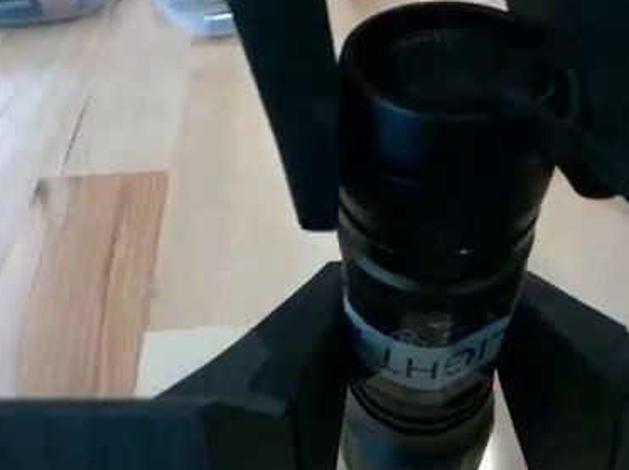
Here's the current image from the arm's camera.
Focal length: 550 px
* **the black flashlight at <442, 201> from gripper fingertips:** 5.0 centimeters
